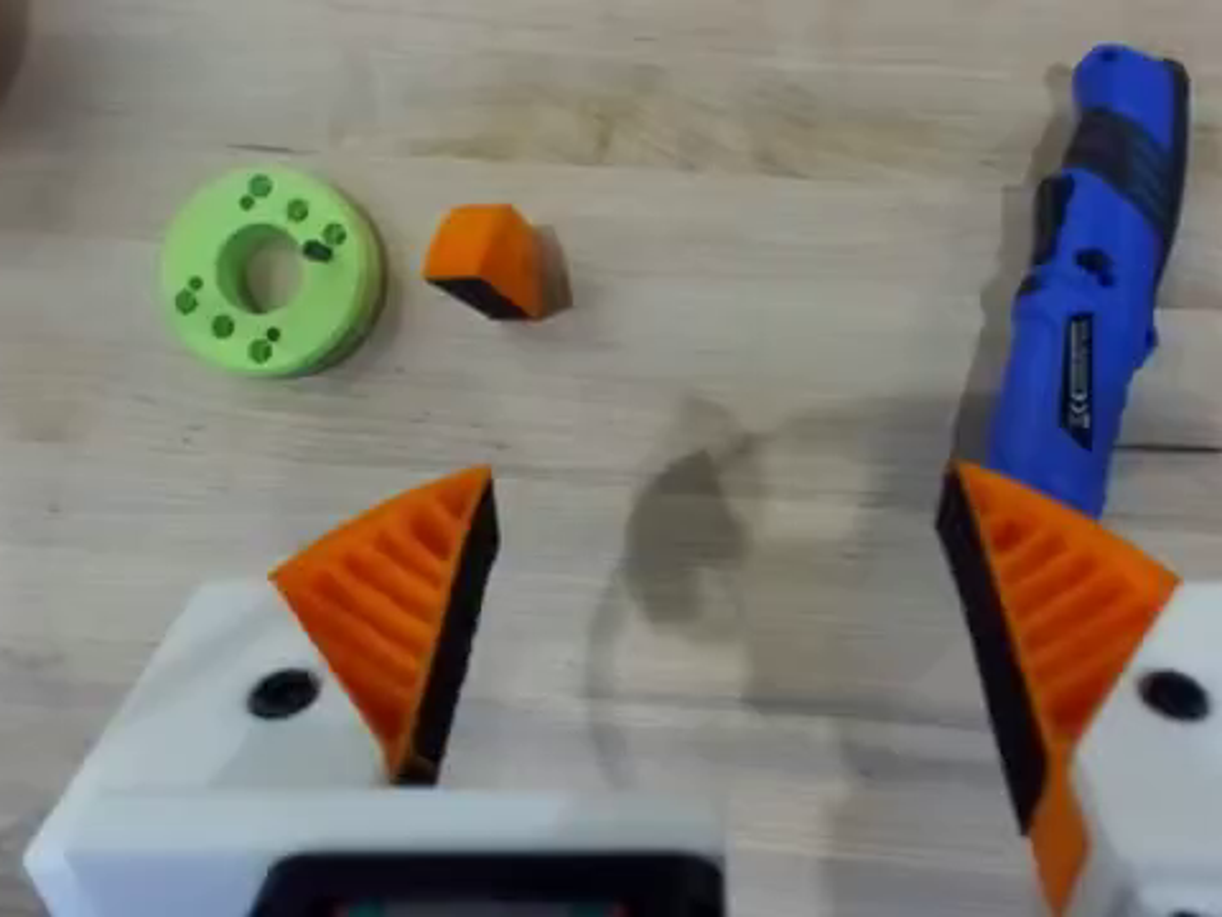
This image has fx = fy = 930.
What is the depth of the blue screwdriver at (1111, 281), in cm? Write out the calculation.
True size ≈ 4.7 cm
Edges: (1031, 262), (1157, 293)
Size in the image = √((1157 - 1031)² + (293 - 262)²) = 130 px
Distance = focal length · true size / size in the image = 930 · 4.7 / 130 = 33.6 cm
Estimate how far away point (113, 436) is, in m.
0.410
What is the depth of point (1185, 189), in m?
0.388
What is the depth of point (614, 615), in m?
0.396
